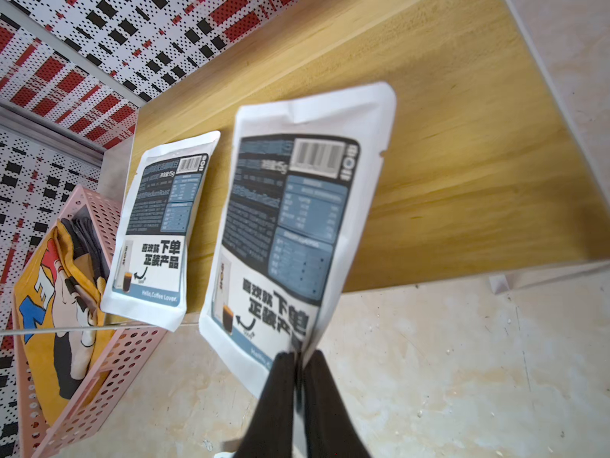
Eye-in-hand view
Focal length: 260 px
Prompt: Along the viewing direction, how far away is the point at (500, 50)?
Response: ~11.9 cm

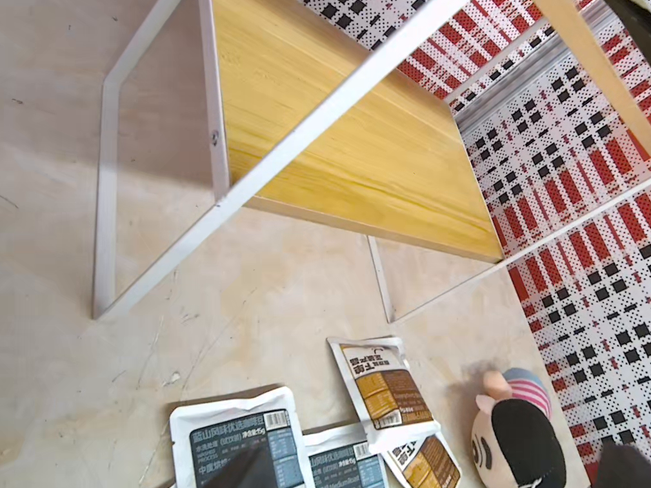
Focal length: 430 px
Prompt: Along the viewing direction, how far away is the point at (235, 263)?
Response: ~43.0 cm

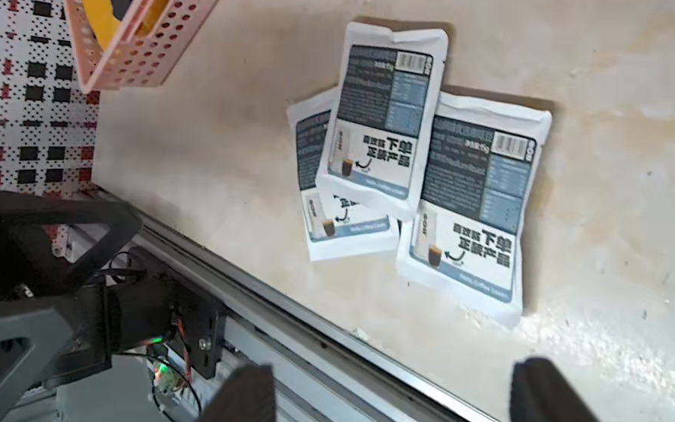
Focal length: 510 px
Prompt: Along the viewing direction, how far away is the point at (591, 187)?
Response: ~28.0 cm

